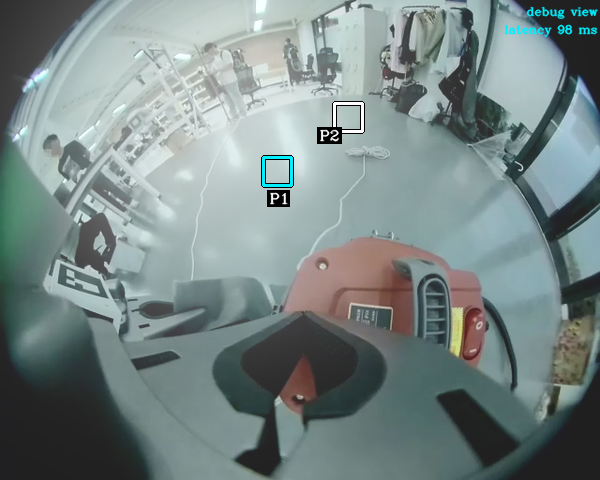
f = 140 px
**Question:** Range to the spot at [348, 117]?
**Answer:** 110.7 cm.

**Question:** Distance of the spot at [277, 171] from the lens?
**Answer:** 83.0 cm.

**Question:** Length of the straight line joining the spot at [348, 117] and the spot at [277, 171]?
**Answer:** 105.2 cm.

